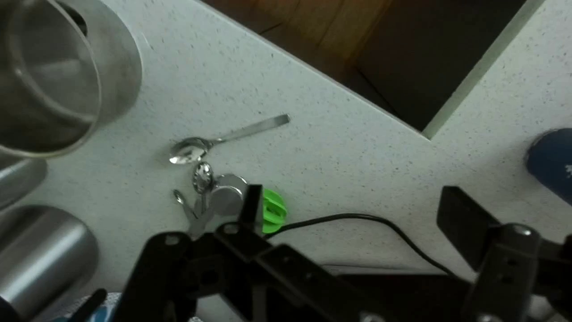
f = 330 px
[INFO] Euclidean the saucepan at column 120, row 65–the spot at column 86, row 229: 29.5 cm
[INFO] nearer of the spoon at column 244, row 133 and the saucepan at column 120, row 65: the saucepan
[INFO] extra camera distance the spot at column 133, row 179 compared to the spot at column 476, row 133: 6.1 cm
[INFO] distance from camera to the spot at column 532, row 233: 11.5 cm
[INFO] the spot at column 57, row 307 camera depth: 50.5 cm
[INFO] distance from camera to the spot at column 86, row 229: 50.9 cm
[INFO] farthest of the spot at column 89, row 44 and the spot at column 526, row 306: the spot at column 89, row 44
